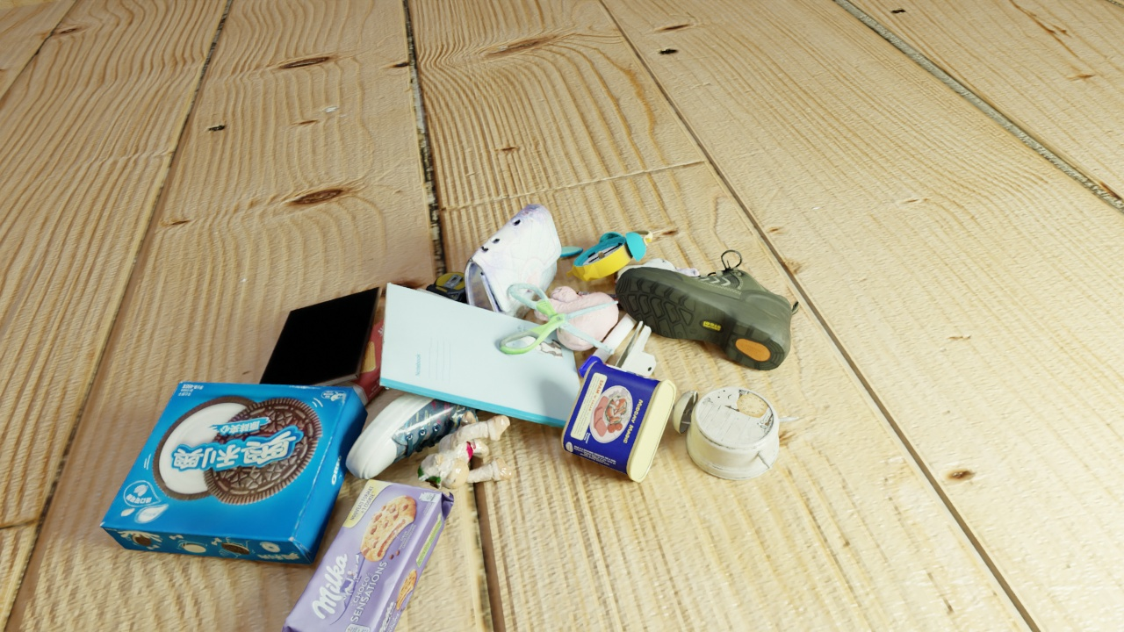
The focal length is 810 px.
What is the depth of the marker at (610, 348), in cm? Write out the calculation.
Edge pixels: (631, 317), (581, 376)
True size across the view ≈ 10.2 cm
Apparent size = √((631 - 581)² + (376 - 317)²) = 77 px
Distance from the camera = focal length × true size / apparent size = 810 × 10.2 / 77 = 107.3 cm
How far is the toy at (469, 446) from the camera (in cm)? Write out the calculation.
Edge pixels: (419, 478), (504, 462)
True size across the view ≈ 9.5 cm
Apparent size = √((504 - 419)² + (478 - 462)²) = 86 px
Distance from the camera = focal length × true size / apparent size = 810 × 9.5 / 86 = 89.5 cm
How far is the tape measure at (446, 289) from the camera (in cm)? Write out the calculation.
Edge pixels: (425, 287), (465, 287)
True size across the view ≈ 5.7 cm
Apparent size = 465 - 425 = 40 px
Distance from the camera = focal length × true size / apparent size = 810 × 5.7 / 40 = 115.4 cm
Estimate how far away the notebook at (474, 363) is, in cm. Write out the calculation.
Edge pixels: (383, 333), (579, 380)
True size across the view ≈ 24.4 cm
Apparent size = √((579 - 383)² + (380 - 333)²) = 202 px
Distance from the camera = focal length × true size / apparent size = 810 × 24.4 / 202 = 97.8 cm
